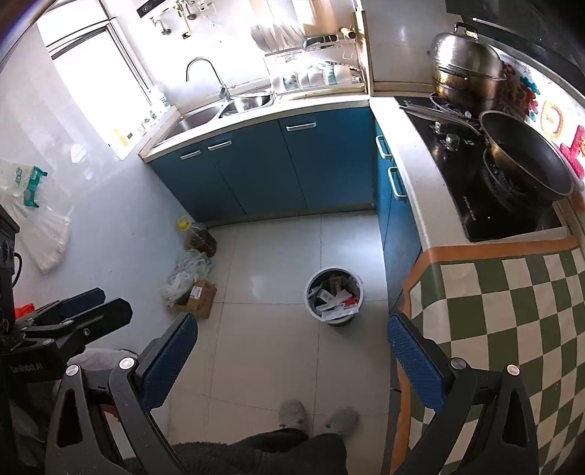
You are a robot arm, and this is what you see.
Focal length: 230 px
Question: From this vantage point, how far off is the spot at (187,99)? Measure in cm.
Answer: 127.7

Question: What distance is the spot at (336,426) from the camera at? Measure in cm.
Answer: 73.1

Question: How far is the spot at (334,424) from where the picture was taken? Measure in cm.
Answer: 74.2

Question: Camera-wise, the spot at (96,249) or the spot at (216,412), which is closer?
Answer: spot at (96,249)

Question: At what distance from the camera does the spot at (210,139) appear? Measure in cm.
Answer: 101.2

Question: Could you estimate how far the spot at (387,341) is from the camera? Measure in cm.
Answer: 96.4

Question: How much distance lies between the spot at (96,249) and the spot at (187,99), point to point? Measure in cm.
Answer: 116.3

